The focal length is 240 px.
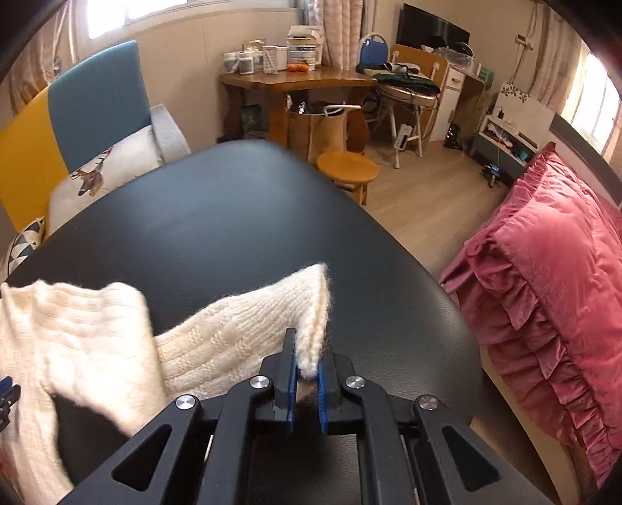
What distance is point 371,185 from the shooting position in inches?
43.61

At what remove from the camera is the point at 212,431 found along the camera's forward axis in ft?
0.205

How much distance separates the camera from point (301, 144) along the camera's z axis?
2.794ft

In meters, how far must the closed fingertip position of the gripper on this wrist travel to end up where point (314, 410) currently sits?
0.066

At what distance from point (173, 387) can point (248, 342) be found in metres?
0.063

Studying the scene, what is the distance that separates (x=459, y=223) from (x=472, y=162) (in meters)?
1.000

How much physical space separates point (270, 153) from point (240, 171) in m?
0.064

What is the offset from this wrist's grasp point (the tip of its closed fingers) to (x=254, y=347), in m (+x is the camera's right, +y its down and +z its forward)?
(-0.030, 0.007, 0.001)

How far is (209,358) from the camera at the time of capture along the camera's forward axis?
0.132m

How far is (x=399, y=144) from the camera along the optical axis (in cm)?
111.6

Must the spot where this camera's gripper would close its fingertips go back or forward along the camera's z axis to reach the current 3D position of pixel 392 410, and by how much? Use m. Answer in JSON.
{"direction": "back", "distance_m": 0.066}

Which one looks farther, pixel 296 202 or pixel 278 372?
pixel 296 202

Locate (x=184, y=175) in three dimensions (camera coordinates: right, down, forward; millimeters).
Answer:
(-184, -145, 309)

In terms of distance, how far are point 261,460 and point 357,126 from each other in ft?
3.707

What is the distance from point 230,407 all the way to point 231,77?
1119 mm

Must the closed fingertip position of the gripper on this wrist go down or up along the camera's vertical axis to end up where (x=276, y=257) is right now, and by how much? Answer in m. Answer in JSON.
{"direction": "up", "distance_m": 0.049}

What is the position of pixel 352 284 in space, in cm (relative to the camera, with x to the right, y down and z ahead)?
(4.2, 1.3, 21.1)

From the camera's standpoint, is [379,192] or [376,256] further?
[379,192]

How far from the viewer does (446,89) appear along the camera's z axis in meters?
1.031

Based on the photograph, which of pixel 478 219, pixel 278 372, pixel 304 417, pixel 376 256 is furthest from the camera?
pixel 478 219

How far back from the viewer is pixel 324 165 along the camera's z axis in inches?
32.67

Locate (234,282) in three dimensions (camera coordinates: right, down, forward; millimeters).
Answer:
(-64, 10, 208)

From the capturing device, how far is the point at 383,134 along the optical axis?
134.4 centimetres

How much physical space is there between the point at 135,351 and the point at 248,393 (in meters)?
0.110

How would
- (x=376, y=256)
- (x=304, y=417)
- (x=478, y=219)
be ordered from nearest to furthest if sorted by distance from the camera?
(x=304, y=417), (x=376, y=256), (x=478, y=219)

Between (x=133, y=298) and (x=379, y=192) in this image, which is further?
(x=379, y=192)

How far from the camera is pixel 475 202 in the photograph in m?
1.129
